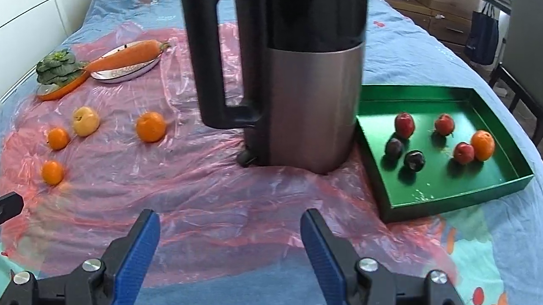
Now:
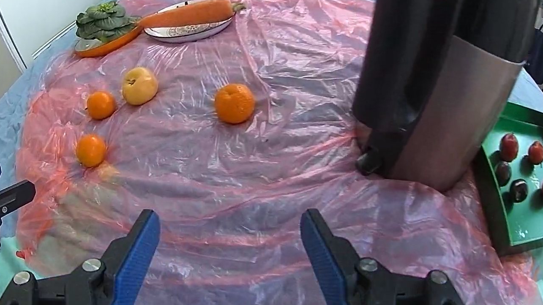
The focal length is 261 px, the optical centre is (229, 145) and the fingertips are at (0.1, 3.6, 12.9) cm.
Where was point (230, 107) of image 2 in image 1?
[145, 130]
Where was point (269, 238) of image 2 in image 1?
[167, 217]
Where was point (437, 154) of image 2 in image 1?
[305, 142]
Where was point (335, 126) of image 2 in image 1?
[226, 133]
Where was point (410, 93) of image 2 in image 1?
[257, 99]
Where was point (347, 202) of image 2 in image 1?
[225, 187]
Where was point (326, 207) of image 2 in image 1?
[207, 191]
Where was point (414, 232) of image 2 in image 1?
[283, 205]
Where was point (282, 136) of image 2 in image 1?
[183, 146]
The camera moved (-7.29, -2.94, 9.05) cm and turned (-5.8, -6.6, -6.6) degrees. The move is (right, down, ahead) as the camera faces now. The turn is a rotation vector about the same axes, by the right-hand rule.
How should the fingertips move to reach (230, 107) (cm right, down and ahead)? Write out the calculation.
Same point in image 1: (145, 130)
Lens distortion: too large to triangulate
Estimated depth ≈ 27.6 cm
Right of the camera = (x − centre x) × depth ÷ focal length = (230 − 229) × 27.6 ÷ 261 = 0.1 cm
Down from the camera = (y − centre y) × depth ÷ focal length = (107 − 145) × 27.6 ÷ 261 = -4.0 cm
Offset = (right, down, depth) − fingertips = (0.1, -4.0, 27.6) − (0.1, 3.6, 12.9) = (0.0, -7.6, 14.7) cm
Would the fingertips close on that exact spot? no
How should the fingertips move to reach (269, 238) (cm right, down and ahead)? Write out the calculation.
Same point in image 1: (167, 217)
Lens distortion: too large to triangulate
Estimated depth ≈ 19.4 cm
Right of the camera ≈ 3.2 cm
Down from the camera ≈ 7.3 cm
Offset = (right, down, depth) − fingertips = (3.2, 7.3, 19.4) − (0.1, 3.6, 12.9) = (3.1, 3.7, 6.5) cm
Would the fingertips close on that exact spot? no
